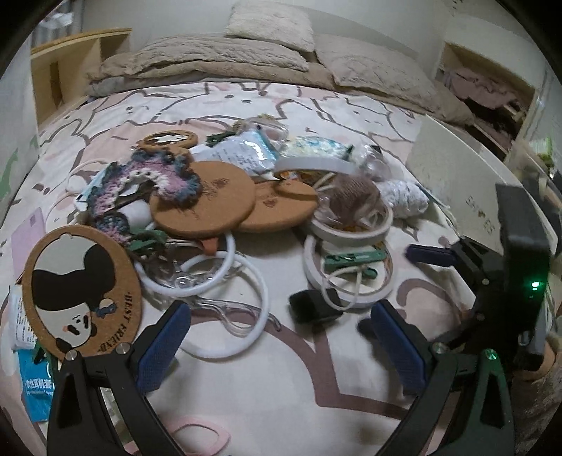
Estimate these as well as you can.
[request] The point at (350, 275) or the point at (404, 77), farther from camera?
[reply] point at (404, 77)
[request] Quick sanity check: the point at (239, 348) more than 200 mm out from the camera? Answer yes or no.
[reply] no
[request] does the point at (188, 119) sit further than 800 mm away from the lens
Answer yes or no.
[reply] no
[request] How much distance lies between the point at (219, 172) and the point at (239, 348), point to point (mm)? Just the number.
[reply] 154
